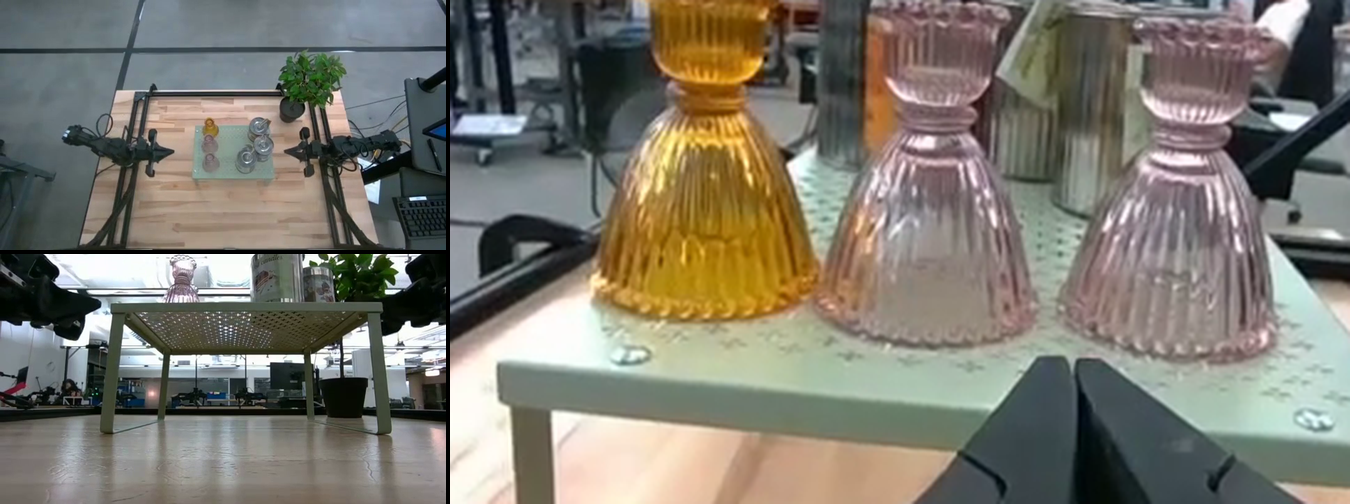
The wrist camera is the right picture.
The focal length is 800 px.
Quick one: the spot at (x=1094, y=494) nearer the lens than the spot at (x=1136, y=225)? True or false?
True.
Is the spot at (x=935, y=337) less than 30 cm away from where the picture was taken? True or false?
True.
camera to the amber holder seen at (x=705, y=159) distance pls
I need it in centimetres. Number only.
24
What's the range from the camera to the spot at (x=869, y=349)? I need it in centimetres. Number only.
23
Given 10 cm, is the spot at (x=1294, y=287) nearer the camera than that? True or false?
False.
